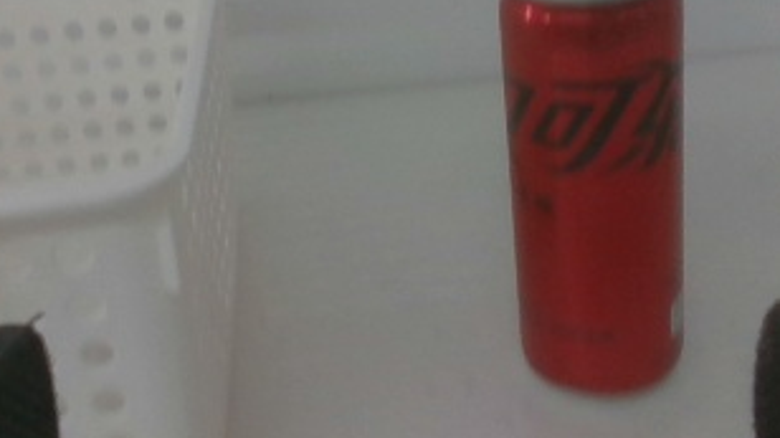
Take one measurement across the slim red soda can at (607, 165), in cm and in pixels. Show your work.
Physical size ~ 5.1 cm
Opposite edges: (509, 166), (678, 165)
Size in the image = sqrt((678 - 509)**2 + (166 - 165)**2) = 169 px
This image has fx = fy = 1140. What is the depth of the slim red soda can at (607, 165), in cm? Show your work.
Depth = focal length * physical size / size in the image = 1140 * 5.1 / 169 = 34.4 cm
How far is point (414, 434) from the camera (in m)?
0.394
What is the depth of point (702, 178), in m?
0.528
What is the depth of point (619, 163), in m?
0.339
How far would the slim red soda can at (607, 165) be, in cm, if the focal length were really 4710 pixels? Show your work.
Depth = focal length * physical size / size in the image = 4710 * 5.1 / 169 = 142.1 cm
